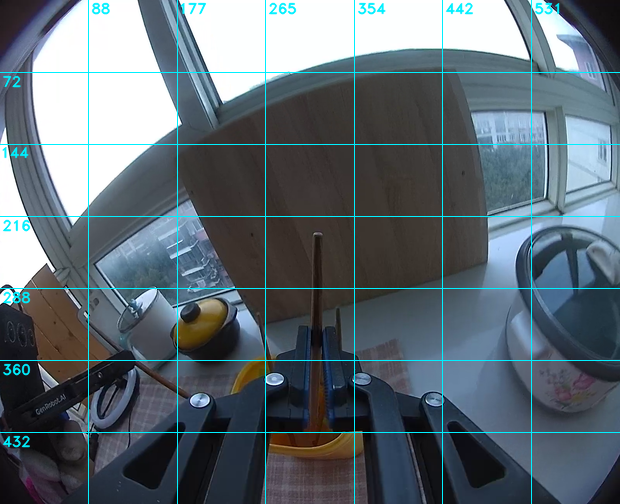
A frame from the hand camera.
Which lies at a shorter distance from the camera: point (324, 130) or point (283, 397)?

Point (283, 397).

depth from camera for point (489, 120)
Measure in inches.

About 14.6 inches.

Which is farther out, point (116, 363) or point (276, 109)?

Point (276, 109).

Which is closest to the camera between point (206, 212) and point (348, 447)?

Point (348, 447).

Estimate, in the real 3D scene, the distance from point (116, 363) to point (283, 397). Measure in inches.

About 6.6 inches.

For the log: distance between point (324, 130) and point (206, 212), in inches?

About 10.2 inches.

